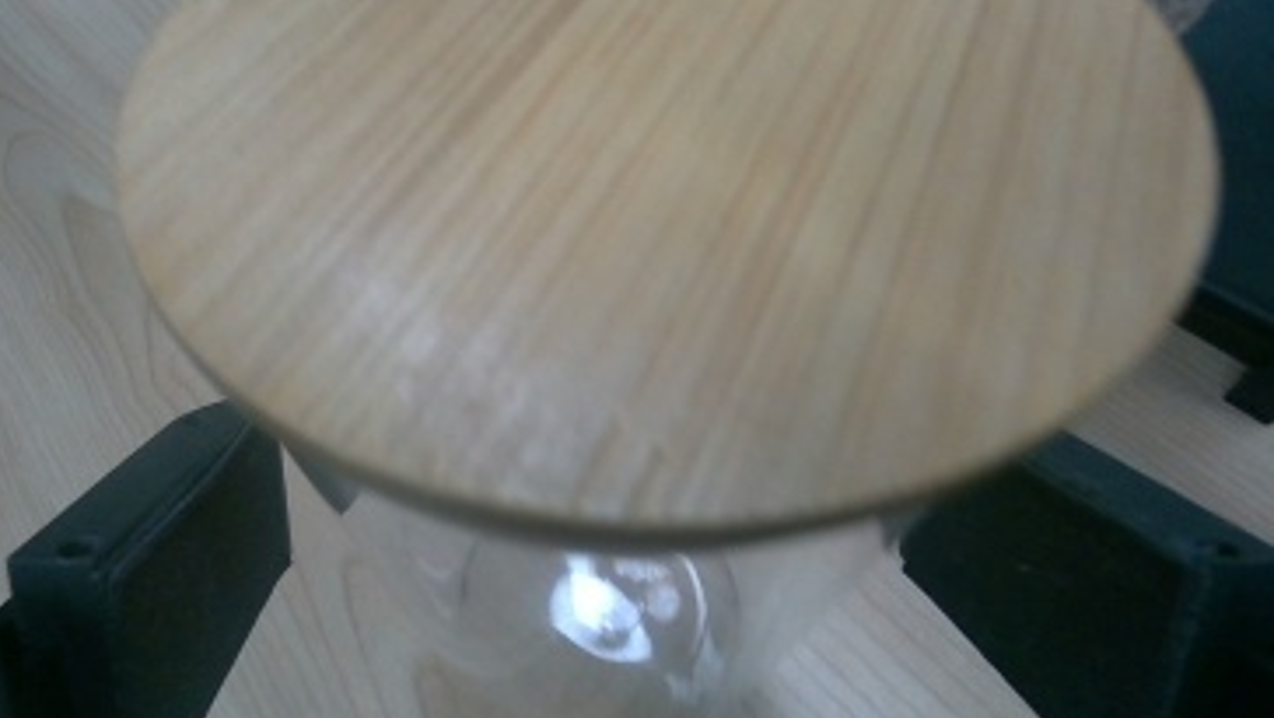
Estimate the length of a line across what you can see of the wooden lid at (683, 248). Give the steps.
Actual size ≈ 5.7 cm
Endpoints: (134, 248), (1202, 248)
Apparent size = 1202 - 134 = 1068 px
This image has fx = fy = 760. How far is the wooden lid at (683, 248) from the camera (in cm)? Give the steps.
Distance = focal length * actual size / apparent size = 760 * 5.7 / 1068 = 4.1 cm
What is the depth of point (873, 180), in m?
0.042
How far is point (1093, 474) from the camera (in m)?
0.070
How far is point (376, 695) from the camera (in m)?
0.151
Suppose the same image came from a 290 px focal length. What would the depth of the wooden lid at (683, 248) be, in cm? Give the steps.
Distance = focal length * actual size / apparent size = 290 * 5.7 / 1068 = 1.5 cm
